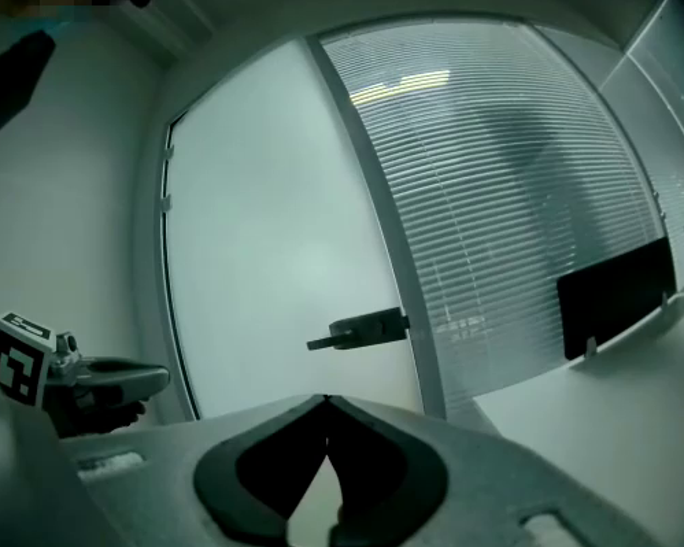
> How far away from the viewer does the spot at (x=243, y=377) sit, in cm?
61.1cm
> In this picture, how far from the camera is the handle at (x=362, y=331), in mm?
438mm
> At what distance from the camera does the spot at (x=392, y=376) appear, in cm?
51.0cm
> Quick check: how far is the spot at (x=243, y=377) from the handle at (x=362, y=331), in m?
0.482m
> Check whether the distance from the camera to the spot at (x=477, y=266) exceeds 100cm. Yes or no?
no
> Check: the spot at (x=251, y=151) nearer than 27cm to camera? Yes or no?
no
